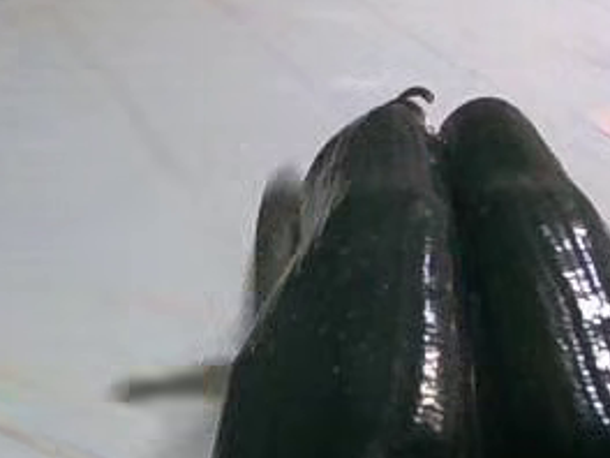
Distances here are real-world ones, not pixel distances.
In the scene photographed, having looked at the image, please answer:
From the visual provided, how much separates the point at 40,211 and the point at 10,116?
8.2 centimetres

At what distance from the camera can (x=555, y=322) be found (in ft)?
0.212

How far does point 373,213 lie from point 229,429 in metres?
0.019

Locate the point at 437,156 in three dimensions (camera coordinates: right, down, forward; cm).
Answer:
(1.3, -0.7, 8.7)

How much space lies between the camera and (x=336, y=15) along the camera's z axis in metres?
0.635

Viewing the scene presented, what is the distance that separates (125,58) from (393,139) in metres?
0.449

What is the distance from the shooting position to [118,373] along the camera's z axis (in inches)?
12.34

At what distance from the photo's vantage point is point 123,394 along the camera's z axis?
0.306 meters

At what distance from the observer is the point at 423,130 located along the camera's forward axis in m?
0.092

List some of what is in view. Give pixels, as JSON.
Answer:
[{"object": "blurred key", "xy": [269, 227]}]

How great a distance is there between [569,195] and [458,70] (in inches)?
20.21

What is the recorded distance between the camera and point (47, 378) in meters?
0.307

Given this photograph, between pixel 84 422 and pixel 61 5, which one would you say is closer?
pixel 84 422

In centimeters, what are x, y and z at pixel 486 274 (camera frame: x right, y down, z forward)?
(1.3, 0.3, 6.9)

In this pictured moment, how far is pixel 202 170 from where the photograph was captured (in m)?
0.428

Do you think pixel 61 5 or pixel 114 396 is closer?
pixel 114 396

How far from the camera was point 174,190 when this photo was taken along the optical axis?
0.409m
